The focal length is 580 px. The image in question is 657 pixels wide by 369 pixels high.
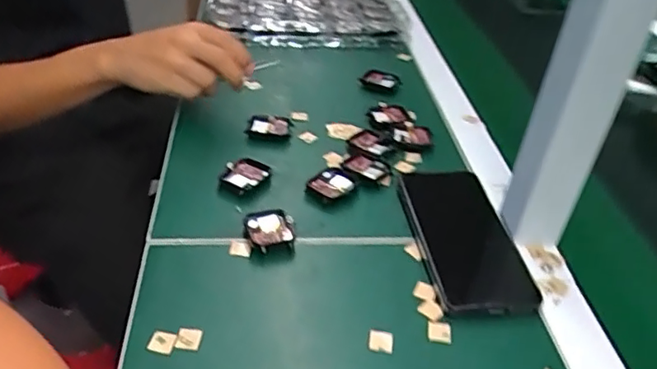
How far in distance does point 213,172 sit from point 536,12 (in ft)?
3.58

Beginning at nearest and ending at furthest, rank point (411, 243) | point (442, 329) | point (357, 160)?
point (442, 329) < point (411, 243) < point (357, 160)

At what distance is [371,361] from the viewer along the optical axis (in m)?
0.39

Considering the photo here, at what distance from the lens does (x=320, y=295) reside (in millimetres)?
435

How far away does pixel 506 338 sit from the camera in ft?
1.36

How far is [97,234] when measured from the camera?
832 mm

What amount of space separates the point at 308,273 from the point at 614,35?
0.27 metres

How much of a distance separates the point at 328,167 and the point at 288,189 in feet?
0.16

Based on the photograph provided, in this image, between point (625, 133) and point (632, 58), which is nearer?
point (632, 58)

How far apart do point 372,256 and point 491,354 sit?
4.87 inches

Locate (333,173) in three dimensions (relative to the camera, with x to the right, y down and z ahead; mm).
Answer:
(5, -11, 545)

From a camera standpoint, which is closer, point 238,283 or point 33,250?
point 238,283

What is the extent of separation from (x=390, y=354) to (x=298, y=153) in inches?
9.94

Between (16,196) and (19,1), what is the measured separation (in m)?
0.27

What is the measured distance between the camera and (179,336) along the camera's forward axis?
15.42 inches

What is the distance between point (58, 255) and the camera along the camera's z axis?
81.5 centimetres

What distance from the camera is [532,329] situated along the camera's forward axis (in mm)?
420

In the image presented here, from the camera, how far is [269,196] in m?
0.52

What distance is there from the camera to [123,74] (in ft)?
2.04

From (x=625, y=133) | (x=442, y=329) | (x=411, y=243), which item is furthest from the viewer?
(x=625, y=133)

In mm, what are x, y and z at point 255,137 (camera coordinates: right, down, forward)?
(-77, -50, 604)

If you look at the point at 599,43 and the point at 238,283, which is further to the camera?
the point at 238,283

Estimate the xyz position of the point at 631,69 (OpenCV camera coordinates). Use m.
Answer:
(0.205, -0.078, 0.391)
